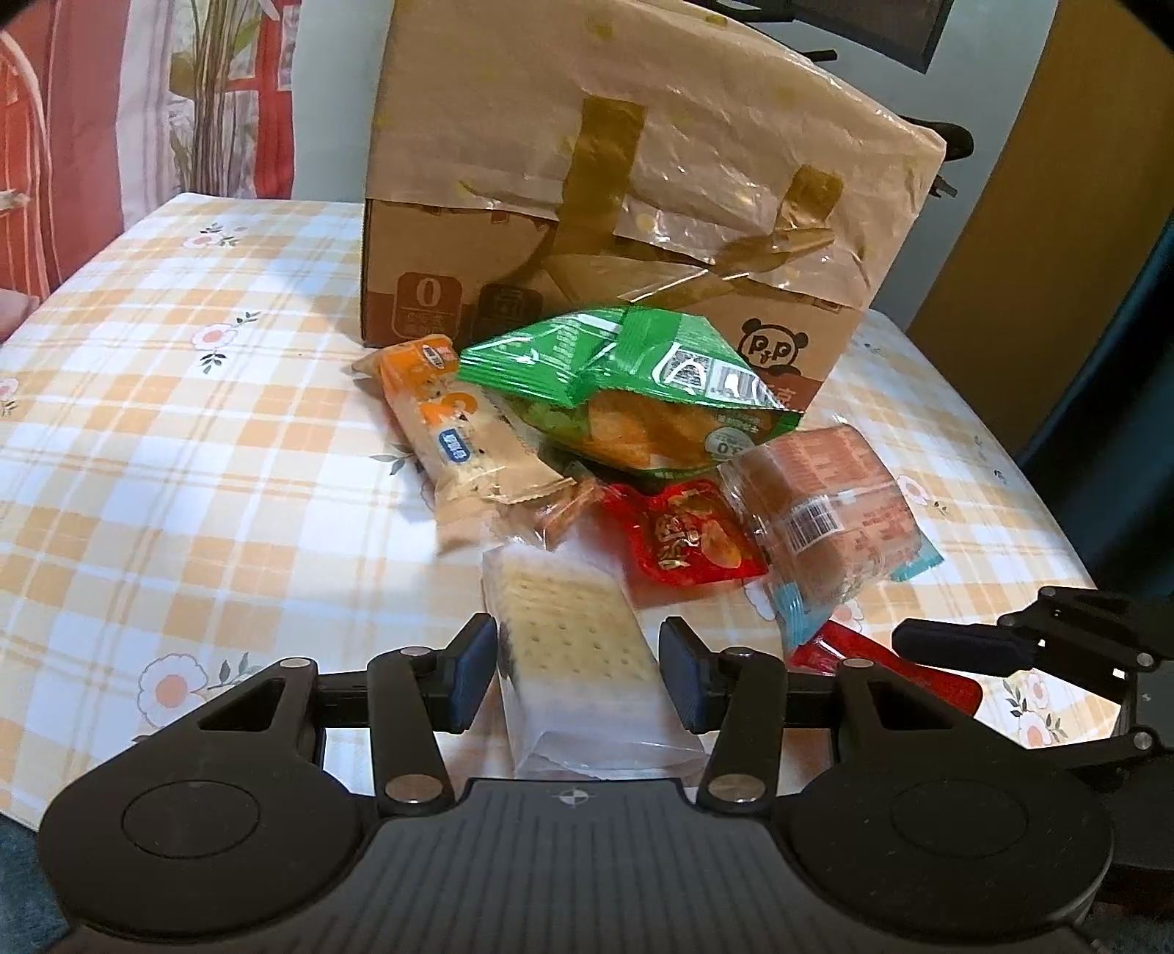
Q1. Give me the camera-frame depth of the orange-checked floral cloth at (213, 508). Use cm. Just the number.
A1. 20.3

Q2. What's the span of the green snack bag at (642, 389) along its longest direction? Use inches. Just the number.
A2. 5.1

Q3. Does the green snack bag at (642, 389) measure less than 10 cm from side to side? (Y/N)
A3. Y

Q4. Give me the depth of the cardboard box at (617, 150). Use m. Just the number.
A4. 0.221

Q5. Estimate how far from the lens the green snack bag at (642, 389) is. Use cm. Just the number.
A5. 19.6

